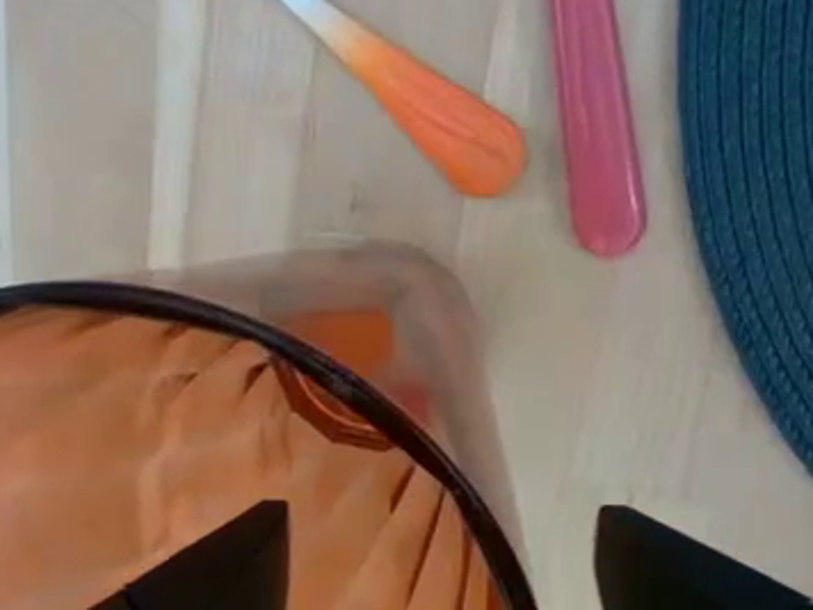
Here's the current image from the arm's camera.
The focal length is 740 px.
- Is the gripper pointing at the orange-handled utensil located at column 414, row 92 tightly enough, meaning within 4 cm?
- no
- What distance is the orange-handled utensil located at column 414, row 92 from the camera at? A rough figure will do. Tell me briefly.
- About 19 cm from the camera.
